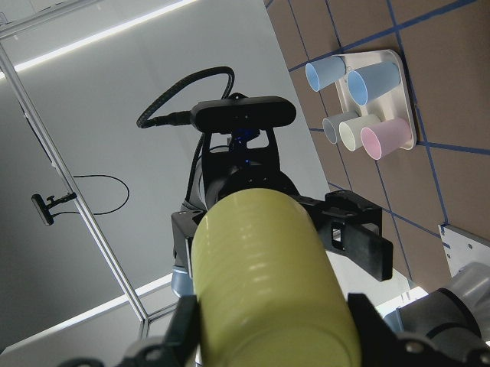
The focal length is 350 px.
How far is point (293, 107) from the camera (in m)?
0.311
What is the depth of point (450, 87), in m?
0.600
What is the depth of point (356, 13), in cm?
77.1
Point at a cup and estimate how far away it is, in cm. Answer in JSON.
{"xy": [371, 80], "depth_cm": 69.9}
